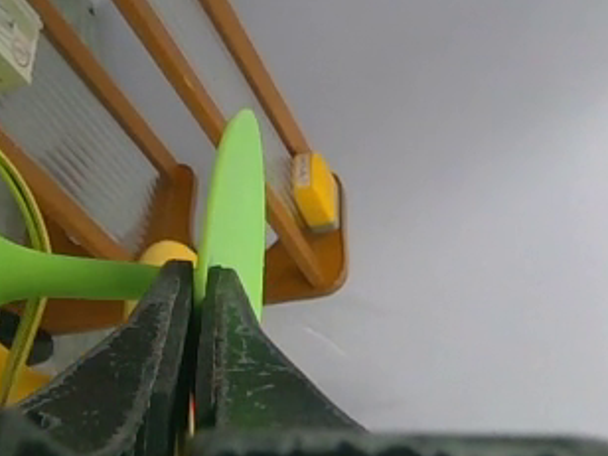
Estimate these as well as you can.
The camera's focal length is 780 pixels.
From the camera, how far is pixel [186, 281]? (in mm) 130 mm
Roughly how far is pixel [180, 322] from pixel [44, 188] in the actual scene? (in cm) 41.2 cm
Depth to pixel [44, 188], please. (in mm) 492 mm
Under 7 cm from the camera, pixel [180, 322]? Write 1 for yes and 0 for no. 0
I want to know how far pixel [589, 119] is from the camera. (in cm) 81.3 cm
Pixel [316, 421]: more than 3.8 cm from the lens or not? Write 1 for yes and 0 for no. 1
